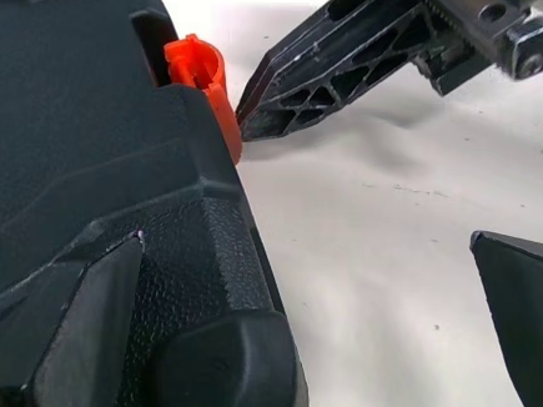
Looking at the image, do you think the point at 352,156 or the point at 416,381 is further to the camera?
the point at 352,156

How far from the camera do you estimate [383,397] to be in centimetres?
14.5

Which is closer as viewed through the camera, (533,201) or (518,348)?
(518,348)

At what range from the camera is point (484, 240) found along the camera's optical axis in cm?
9.9

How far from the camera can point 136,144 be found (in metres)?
0.118

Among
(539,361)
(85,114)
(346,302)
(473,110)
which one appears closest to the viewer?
(539,361)

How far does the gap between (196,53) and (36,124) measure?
4.6cm

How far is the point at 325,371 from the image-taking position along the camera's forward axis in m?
0.150

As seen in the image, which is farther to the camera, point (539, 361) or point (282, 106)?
point (282, 106)

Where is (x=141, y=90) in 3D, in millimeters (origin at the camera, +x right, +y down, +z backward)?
(-34, -30, -129)

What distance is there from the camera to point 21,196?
11.2 cm

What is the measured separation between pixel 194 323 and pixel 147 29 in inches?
3.76

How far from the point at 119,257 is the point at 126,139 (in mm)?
41

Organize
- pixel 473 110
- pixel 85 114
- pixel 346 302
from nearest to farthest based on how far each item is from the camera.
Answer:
pixel 85 114 → pixel 346 302 → pixel 473 110

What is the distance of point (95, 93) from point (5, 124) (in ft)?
0.079

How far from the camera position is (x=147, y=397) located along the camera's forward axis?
8.4 cm

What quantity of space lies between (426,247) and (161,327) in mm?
113

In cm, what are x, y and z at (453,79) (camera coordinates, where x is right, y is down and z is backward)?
(6.3, -4.3, -16.9)

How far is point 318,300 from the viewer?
0.540ft

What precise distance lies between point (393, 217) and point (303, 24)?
79mm

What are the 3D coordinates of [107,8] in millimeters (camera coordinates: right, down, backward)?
(-50, -60, -151)

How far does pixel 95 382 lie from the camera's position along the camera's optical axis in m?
0.073

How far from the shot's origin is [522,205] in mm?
185
